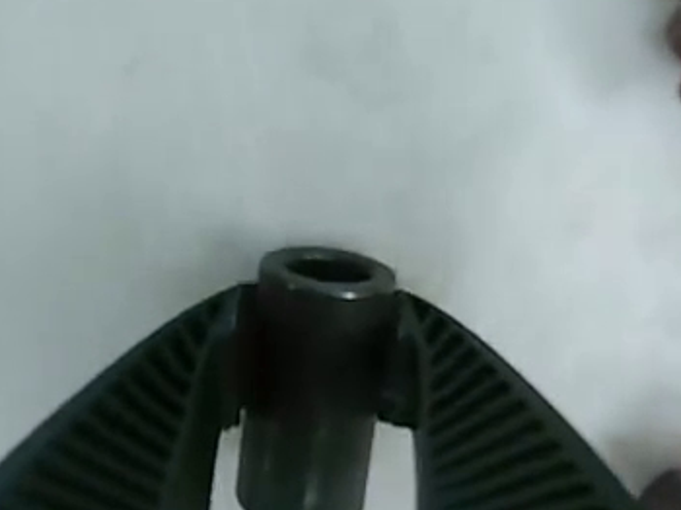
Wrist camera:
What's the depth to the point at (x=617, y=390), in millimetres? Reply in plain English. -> From the viewpoint of this photo, the point at (x=617, y=390) is 129 millimetres away.
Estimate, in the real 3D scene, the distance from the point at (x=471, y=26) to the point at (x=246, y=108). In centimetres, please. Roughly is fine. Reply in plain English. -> The vector from the point at (x=471, y=26) to the point at (x=246, y=108) has a length of 3 centimetres.
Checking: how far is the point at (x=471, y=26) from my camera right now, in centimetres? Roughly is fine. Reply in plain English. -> The camera sees the point at (x=471, y=26) at a depth of 12 centimetres.
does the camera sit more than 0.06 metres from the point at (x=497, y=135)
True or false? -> true
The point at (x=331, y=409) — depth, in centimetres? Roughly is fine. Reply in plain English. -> The depth of the point at (x=331, y=409) is 12 centimetres.
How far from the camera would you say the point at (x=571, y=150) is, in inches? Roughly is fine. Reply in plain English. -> From the viewpoint of this photo, the point at (x=571, y=150) is 5 inches away.
